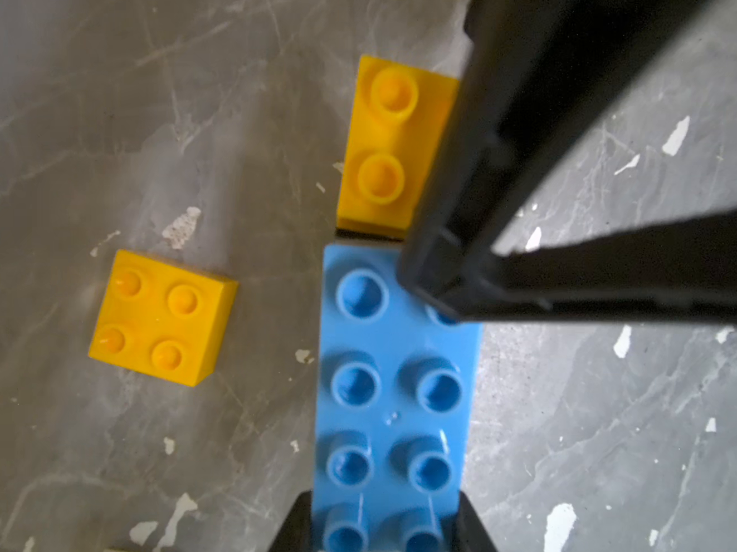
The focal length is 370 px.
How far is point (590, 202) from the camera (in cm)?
14.5
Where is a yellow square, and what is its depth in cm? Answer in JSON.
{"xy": [165, 310], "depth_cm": 11.0}
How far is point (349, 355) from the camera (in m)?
0.073
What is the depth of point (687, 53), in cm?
14.6
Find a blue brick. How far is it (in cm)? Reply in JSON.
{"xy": [398, 359], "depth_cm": 7.4}
